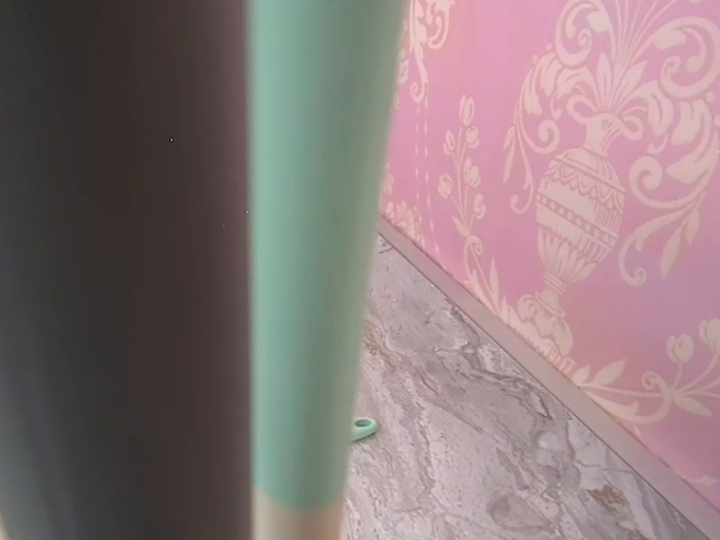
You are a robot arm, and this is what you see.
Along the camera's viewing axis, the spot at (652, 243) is 494 millimetres out.
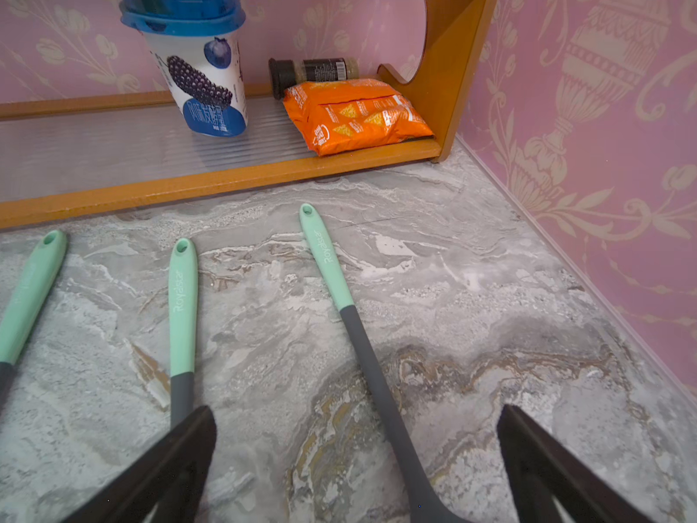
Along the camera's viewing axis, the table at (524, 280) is 239 millimetres out.
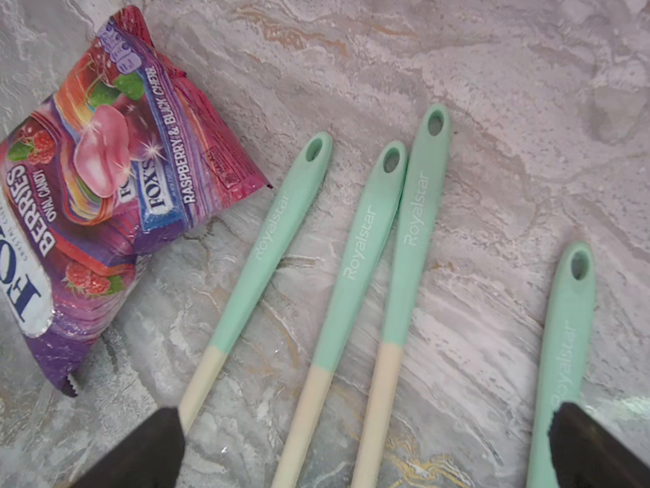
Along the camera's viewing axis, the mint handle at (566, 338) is 167 millimetres out.
